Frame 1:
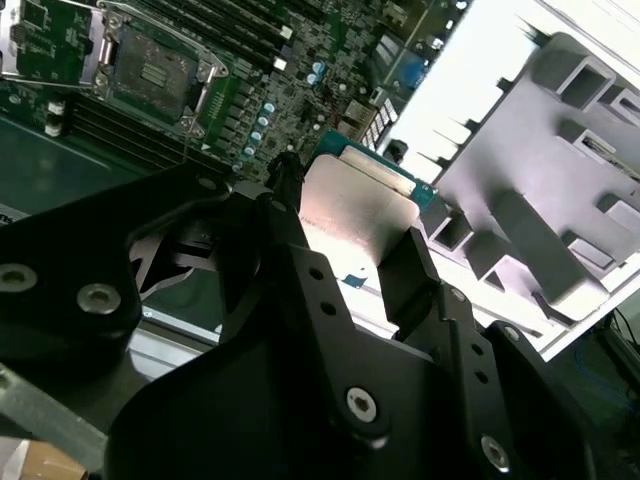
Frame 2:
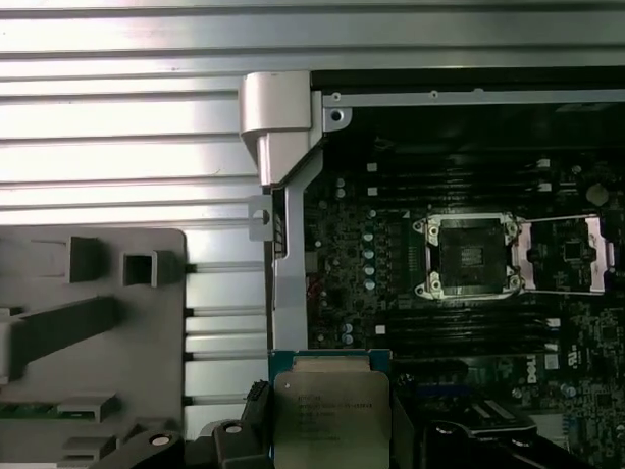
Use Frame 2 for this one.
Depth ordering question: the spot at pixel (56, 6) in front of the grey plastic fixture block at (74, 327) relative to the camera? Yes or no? No.
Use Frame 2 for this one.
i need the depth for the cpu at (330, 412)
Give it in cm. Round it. About 15cm.
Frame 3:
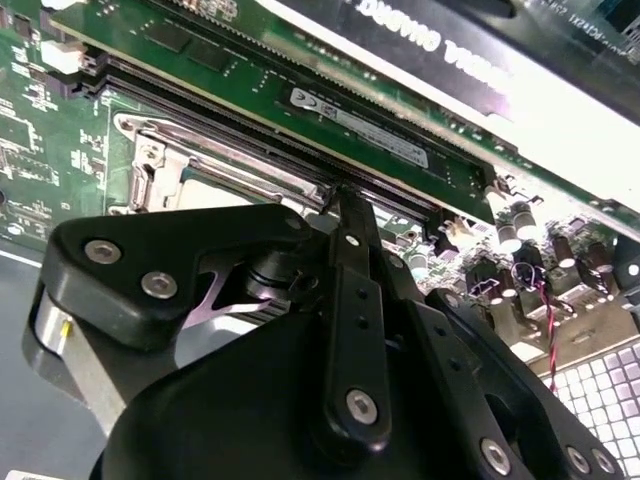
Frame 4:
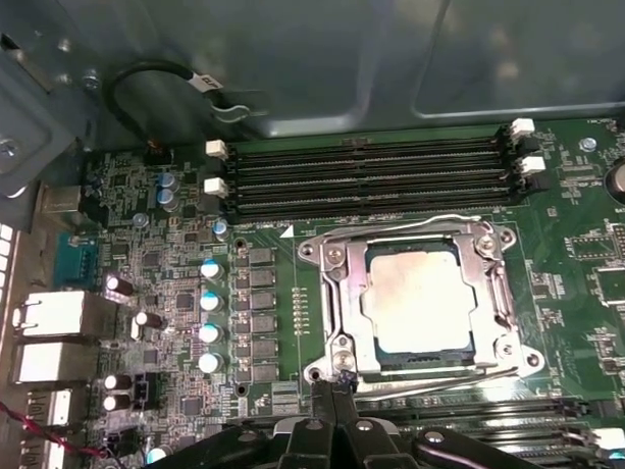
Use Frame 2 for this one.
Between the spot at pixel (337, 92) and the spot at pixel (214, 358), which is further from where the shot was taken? Looks like the spot at pixel (214, 358).
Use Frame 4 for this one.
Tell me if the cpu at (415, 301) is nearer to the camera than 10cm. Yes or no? No.
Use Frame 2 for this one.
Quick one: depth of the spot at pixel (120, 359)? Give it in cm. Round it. I'd say 35cm.
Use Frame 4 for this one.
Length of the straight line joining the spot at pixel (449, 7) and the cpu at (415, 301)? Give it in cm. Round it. I'd say 12cm.
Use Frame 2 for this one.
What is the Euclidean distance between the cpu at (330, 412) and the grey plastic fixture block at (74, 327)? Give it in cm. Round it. Just about 24cm.
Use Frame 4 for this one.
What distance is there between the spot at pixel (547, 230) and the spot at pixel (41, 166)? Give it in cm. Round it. Roughly 23cm.
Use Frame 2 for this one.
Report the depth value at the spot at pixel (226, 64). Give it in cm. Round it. It's roughly 37cm from the lens.
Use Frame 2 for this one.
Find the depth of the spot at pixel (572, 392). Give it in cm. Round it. The camera is 35cm from the spot at pixel (572, 392).
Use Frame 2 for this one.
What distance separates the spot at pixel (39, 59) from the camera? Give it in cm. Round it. It's roughly 37cm from the lens.
